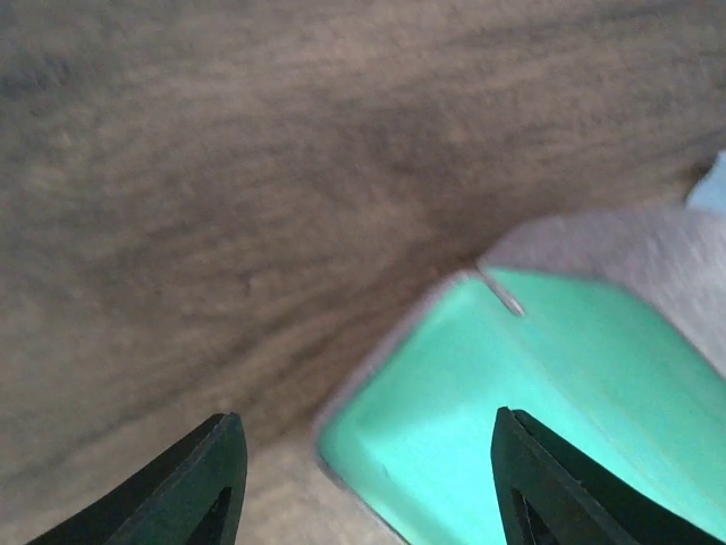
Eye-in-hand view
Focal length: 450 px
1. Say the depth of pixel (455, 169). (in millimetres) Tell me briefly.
The depth is 139 mm.
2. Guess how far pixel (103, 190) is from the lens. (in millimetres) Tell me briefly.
I'd say 122 mm.
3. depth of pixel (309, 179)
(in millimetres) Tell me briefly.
The depth is 131 mm.
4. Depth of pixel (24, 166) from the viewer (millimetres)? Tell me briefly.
The camera is 118 mm from pixel (24, 166).
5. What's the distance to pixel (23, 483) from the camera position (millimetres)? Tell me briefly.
I'd estimate 114 mm.
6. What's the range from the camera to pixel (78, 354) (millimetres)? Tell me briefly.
About 118 mm.
